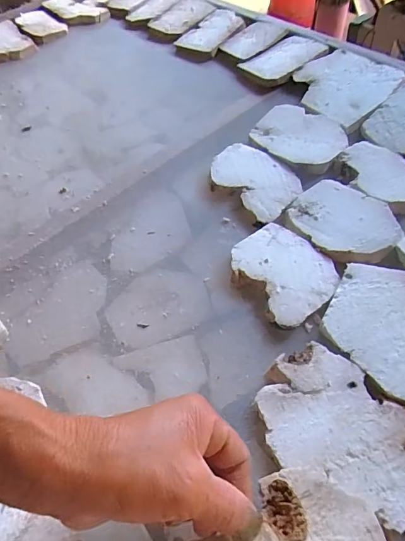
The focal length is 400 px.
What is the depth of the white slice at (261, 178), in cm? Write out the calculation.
Endpoints: (221, 152), (286, 207)
True size ≈ 9.0 cm
Apparent size = √((286 - 221)² + (207 - 152)²) = 85 px
Distance from the camera = focal length · true size / apparent size = 400 · 9.0 / 85 = 42.4 cm
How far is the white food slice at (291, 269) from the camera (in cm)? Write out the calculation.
Endpoints: (255, 232), (319, 309)
True size ≈ 8.8 cm
Apparent size = √((319 - 255)² + (309 - 232)²) = 100 px
Distance from the camera = focal length · true size / apparent size = 400 · 8.8 / 100 = 35.2 cm
